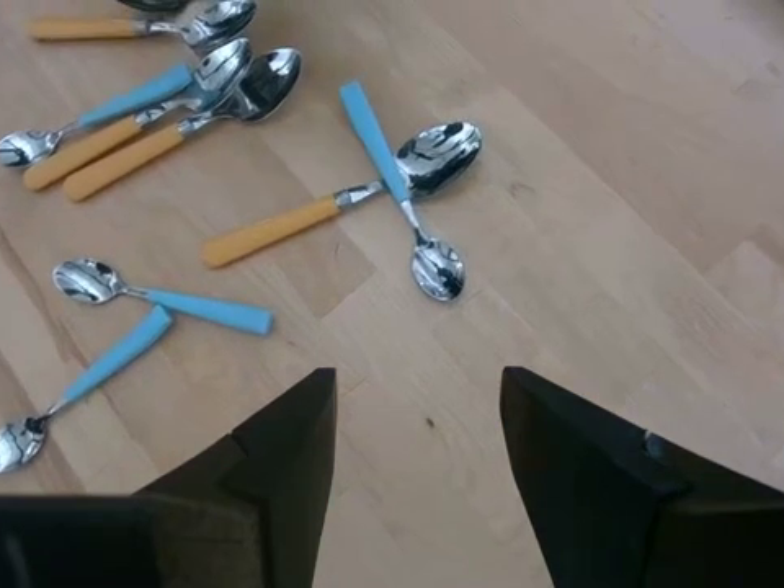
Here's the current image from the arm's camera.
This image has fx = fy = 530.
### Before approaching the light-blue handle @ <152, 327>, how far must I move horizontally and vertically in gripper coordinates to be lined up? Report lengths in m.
0.148 left, 0.081 down

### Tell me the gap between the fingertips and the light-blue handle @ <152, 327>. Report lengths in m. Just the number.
0.271

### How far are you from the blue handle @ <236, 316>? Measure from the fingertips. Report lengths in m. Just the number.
0.239

